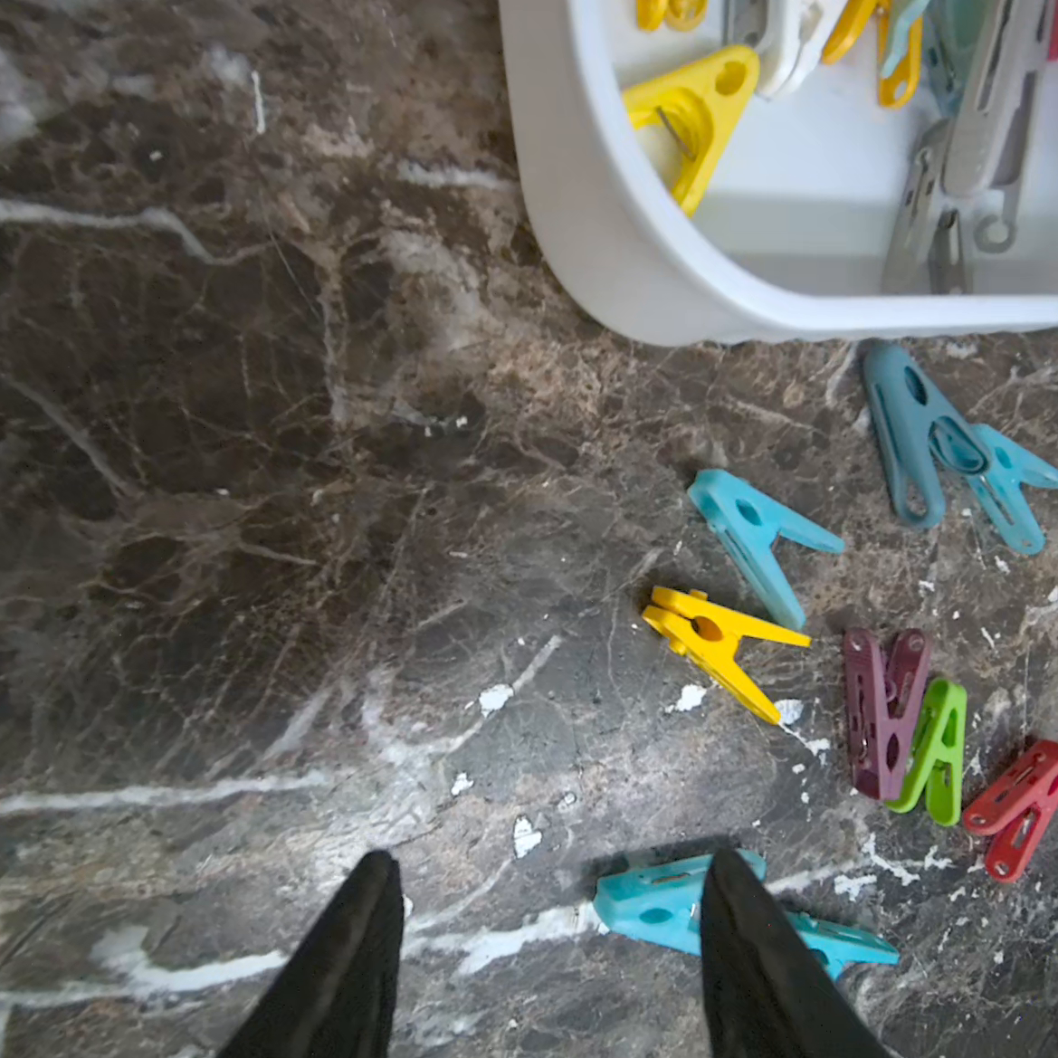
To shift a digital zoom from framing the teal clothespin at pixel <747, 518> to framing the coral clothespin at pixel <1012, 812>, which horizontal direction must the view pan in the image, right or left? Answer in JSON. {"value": "right"}
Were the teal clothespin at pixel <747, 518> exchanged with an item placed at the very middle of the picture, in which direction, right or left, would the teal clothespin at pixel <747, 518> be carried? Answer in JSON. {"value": "left"}
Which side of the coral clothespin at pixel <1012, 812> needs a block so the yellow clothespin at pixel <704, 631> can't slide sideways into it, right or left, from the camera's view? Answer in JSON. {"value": "left"}
